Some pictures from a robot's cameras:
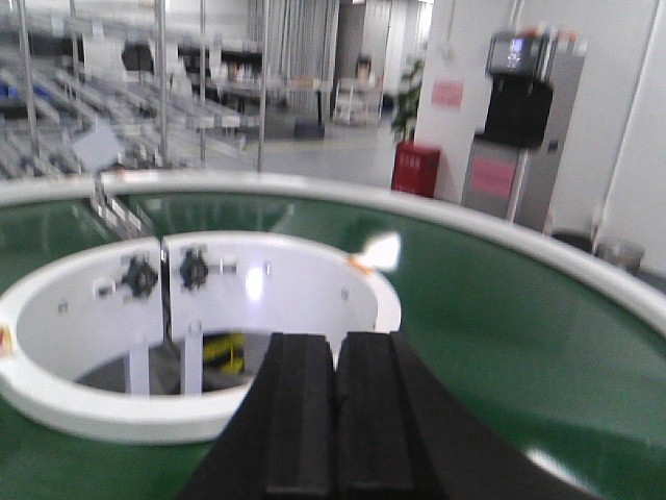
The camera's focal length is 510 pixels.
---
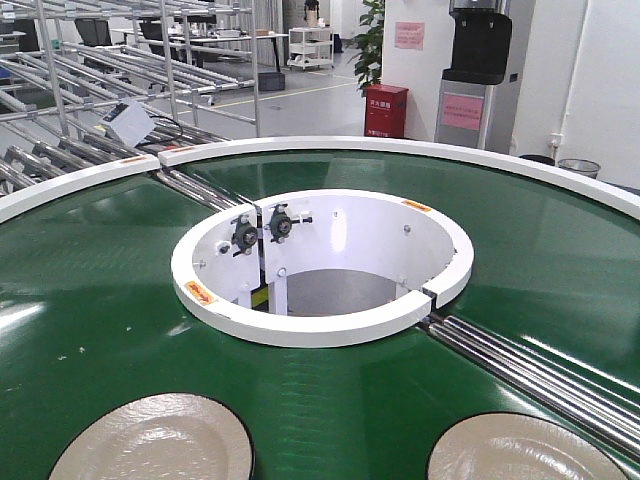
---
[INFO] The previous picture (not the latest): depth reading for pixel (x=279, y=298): 43.8 inches
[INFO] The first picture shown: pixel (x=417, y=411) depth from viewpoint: 3.5 inches
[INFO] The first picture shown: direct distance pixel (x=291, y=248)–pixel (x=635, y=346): 26.1 inches
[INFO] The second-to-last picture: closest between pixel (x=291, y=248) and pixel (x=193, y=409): Pixel (x=193, y=409)
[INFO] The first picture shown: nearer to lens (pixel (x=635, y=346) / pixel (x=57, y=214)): Pixel (x=635, y=346)
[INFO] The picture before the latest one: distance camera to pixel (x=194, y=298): 43.1 inches
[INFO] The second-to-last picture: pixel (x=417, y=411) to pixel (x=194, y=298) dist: 41.7 inches
